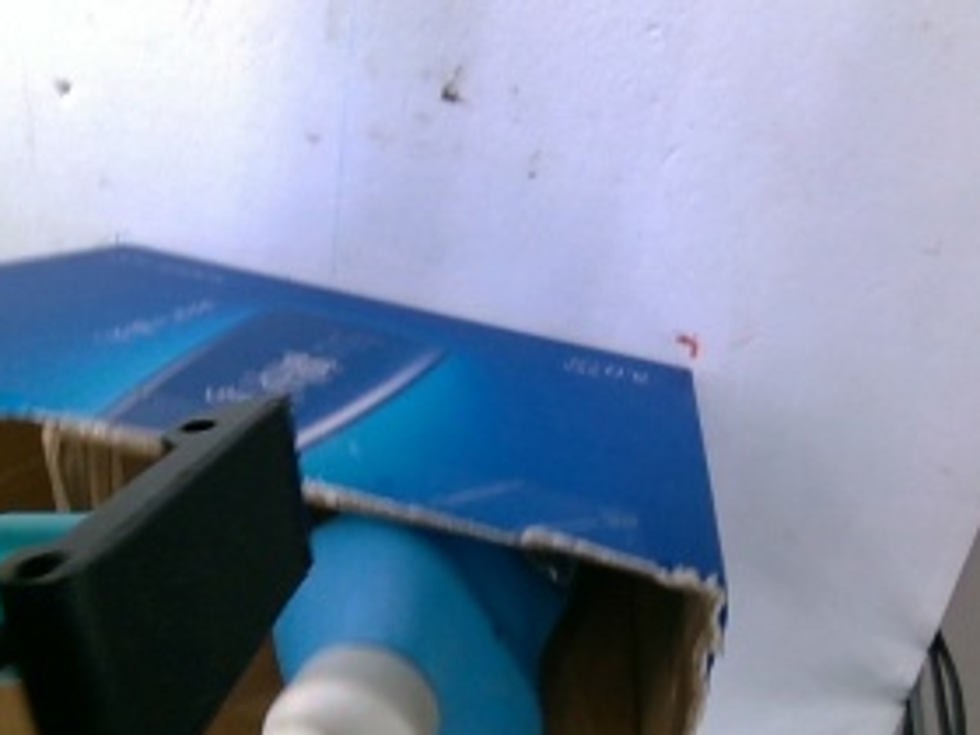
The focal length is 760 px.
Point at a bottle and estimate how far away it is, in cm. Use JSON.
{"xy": [421, 610], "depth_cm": 16.7}
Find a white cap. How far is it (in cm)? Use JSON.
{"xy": [351, 729], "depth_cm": 14.5}
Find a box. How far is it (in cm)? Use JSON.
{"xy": [516, 439], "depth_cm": 21.1}
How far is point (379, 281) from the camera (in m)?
0.318
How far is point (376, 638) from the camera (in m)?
0.160
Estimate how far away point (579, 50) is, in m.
0.285
